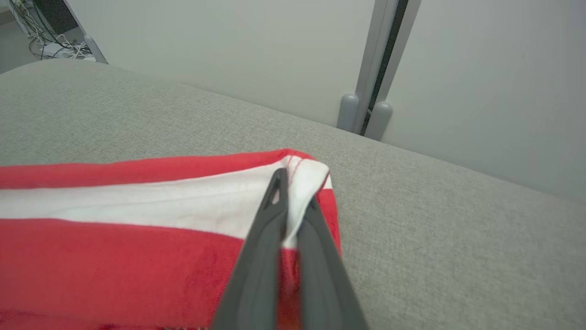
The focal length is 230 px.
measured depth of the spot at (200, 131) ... 0.233 m
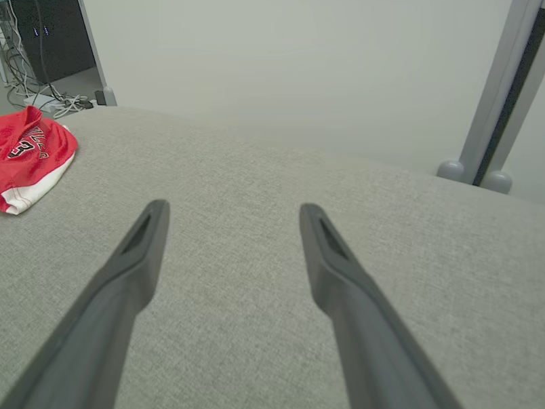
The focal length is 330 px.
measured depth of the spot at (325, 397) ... 0.175 m
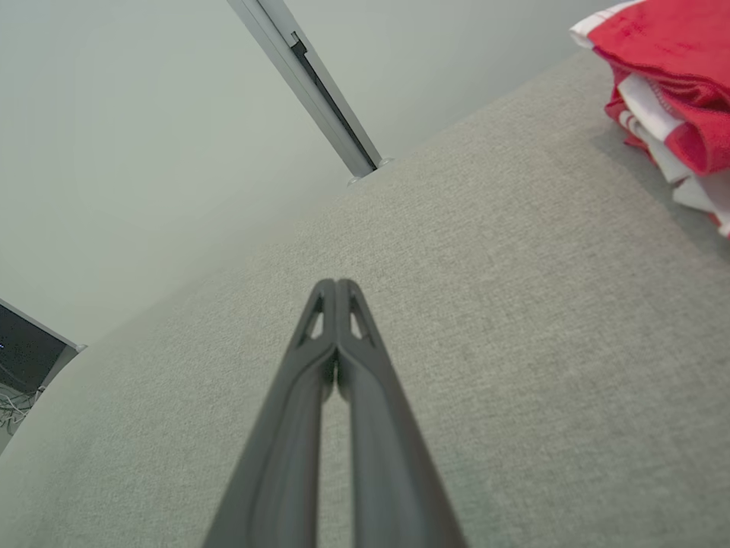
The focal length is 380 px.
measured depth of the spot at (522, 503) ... 0.142 m
